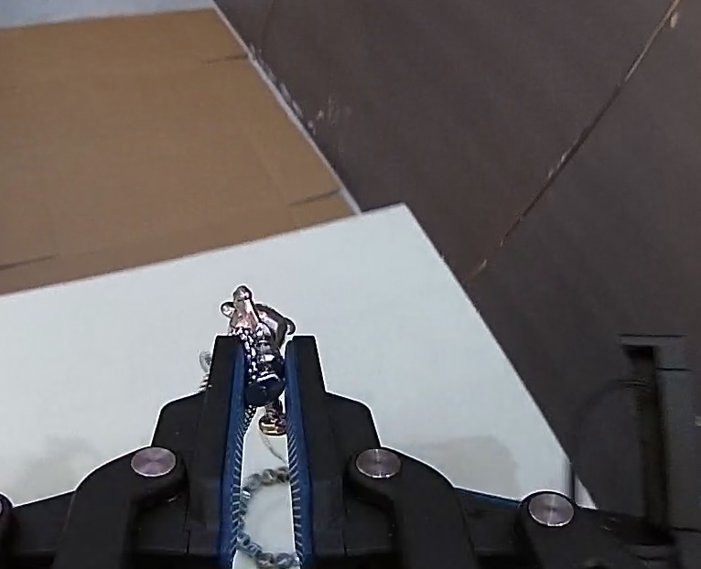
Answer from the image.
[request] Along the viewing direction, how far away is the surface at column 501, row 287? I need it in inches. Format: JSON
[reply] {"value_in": 34.5}
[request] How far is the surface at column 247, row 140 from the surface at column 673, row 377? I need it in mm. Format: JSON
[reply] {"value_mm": 1023}
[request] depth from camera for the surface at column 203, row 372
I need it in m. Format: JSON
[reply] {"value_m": 0.344}
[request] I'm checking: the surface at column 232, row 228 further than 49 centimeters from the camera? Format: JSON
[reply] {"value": true}
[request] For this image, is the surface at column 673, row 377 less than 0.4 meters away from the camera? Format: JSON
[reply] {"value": true}
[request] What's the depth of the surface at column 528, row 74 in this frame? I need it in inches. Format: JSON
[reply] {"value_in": 28.4}
